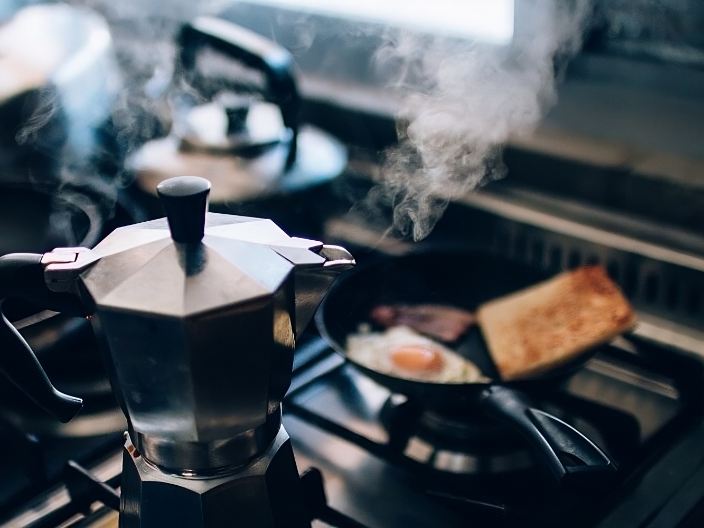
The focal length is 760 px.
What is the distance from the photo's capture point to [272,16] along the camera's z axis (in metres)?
1.37

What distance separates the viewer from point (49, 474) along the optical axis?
62cm

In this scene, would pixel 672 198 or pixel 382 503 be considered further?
pixel 672 198

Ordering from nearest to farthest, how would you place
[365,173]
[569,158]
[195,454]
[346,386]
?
[195,454], [346,386], [569,158], [365,173]

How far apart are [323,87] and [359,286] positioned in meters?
0.47

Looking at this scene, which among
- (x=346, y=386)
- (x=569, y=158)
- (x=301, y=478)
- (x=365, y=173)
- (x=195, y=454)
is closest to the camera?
(x=195, y=454)

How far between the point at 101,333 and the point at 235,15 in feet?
3.63

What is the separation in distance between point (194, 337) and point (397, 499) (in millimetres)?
277

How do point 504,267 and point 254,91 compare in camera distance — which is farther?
point 254,91

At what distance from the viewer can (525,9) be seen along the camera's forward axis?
1.01 meters

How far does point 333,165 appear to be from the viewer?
860 millimetres

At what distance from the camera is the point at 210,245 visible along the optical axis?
17.8 inches

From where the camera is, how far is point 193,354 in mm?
425

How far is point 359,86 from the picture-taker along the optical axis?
1188 mm

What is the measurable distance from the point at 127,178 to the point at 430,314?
0.50 meters

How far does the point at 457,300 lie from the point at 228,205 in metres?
0.29

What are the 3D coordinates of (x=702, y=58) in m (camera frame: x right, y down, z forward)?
(0.42, -0.25, 0.91)

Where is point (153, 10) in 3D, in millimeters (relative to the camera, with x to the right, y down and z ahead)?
(-405, -518, 1545)

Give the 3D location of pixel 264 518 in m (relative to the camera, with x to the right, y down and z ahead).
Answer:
(-0.06, 0.17, 0.50)

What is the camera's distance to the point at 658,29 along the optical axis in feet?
3.03

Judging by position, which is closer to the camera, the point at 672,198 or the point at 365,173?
the point at 672,198

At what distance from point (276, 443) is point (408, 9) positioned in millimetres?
871

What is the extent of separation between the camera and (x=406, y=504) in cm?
61
